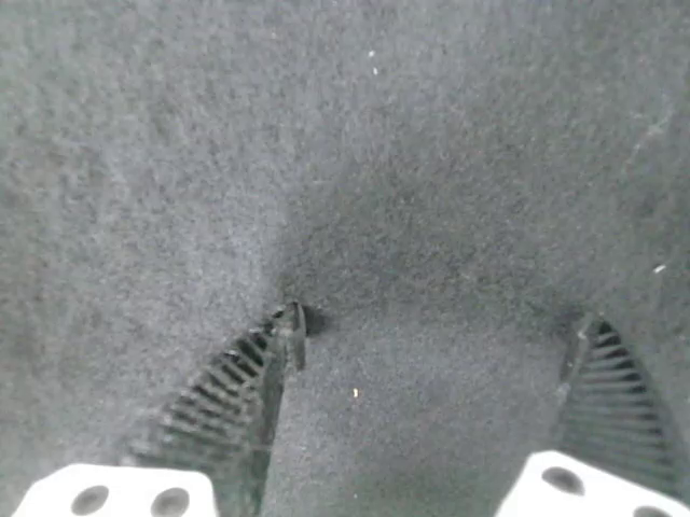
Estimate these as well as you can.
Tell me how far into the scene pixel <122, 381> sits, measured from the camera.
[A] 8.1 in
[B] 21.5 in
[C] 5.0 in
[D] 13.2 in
C
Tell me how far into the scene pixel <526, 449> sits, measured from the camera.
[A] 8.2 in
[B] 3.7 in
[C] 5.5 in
C
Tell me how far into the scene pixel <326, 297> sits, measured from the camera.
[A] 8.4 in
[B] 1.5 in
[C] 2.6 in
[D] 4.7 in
D
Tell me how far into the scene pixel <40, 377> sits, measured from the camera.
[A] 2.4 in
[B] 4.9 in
B
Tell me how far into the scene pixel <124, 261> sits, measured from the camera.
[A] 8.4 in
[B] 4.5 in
B
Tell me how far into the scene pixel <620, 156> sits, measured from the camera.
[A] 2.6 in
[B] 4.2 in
B
